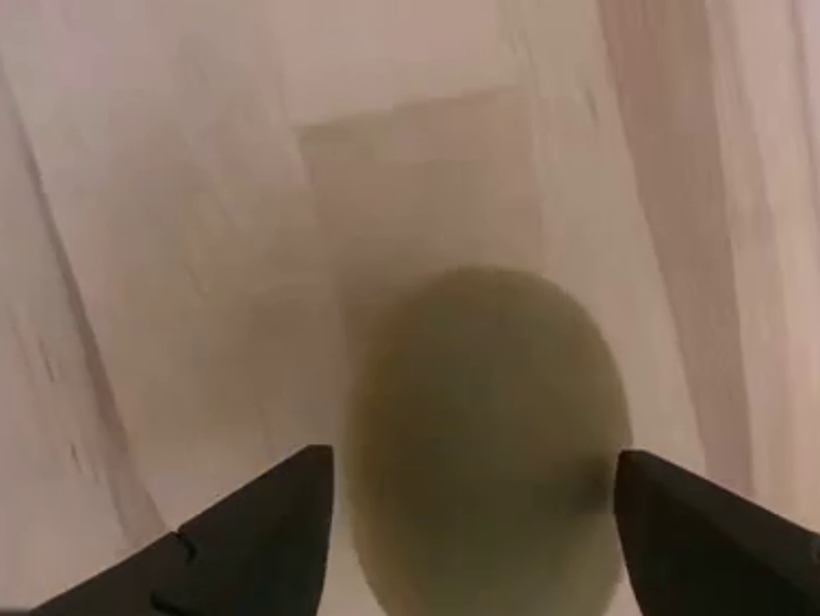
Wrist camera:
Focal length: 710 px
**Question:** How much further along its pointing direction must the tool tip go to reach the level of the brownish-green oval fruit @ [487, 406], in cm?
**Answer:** The remaining forward travel before the fingers are even with the brownish-green oval fruit @ [487, 406] is 4cm.

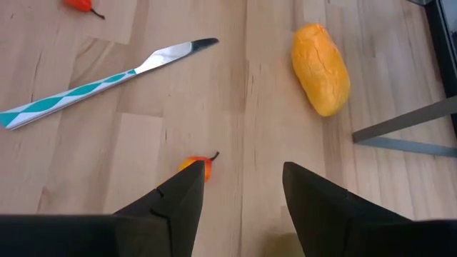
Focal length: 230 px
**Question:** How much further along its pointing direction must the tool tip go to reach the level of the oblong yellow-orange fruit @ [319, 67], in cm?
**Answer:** The remaining forward travel before the fingers are even with the oblong yellow-orange fruit @ [319, 67] is 19cm.

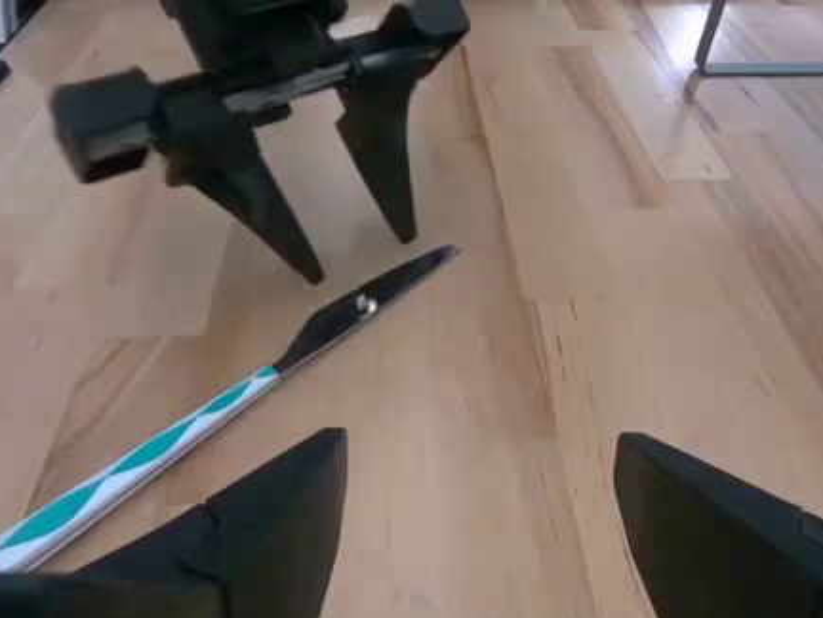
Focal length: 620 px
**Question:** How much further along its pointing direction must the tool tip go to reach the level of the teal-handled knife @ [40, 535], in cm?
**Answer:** The remaining forward travel before the fingers are even with the teal-handled knife @ [40, 535] is 7cm.

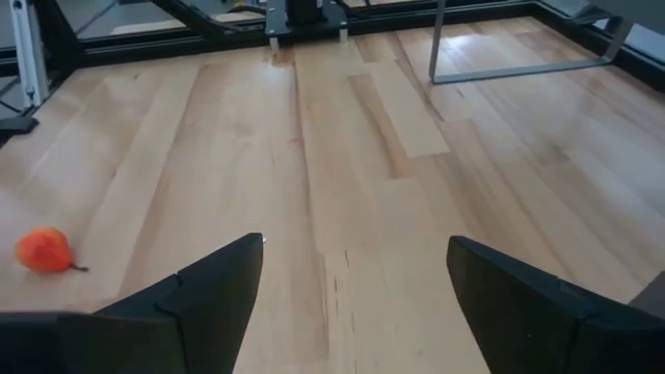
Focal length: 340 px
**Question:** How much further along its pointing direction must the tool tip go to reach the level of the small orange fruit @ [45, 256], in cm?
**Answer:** The remaining forward travel before the fingers are even with the small orange fruit @ [45, 256] is 11cm.

